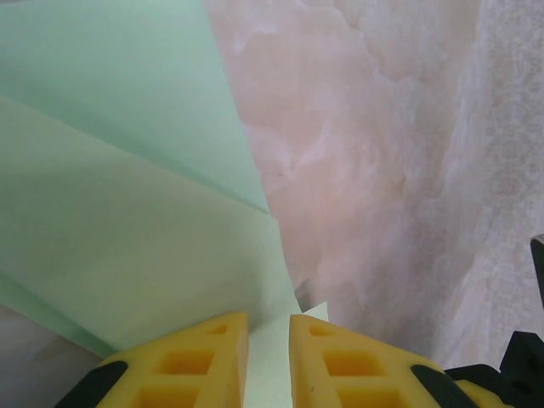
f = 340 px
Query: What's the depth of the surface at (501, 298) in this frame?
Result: I'd estimate 28.8 centimeters.
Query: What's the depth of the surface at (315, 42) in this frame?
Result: I'd estimate 10.9 centimeters.
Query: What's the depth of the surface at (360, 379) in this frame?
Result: I'd estimate 5.9 centimeters.
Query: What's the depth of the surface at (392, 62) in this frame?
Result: I'd estimate 14.1 centimeters.
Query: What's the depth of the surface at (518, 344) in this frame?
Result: I'd estimate 12.5 centimeters.
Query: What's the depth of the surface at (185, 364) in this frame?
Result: I'd estimate 7.1 centimeters.
